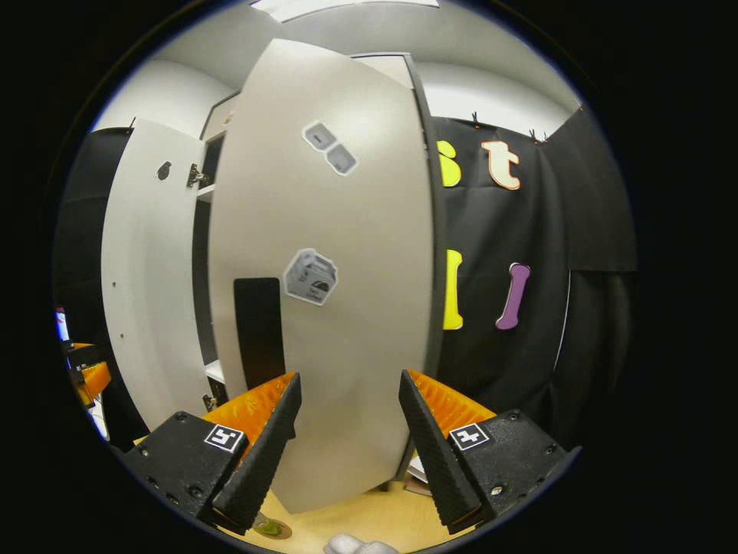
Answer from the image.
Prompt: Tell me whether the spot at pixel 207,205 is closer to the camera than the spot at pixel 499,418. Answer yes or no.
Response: no

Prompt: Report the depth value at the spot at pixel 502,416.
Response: 7.0 cm

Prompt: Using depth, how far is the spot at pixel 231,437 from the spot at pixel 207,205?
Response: 55.4 cm

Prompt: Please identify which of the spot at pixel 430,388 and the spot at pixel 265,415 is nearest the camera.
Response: the spot at pixel 265,415

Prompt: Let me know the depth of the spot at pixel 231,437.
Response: 5.3 cm

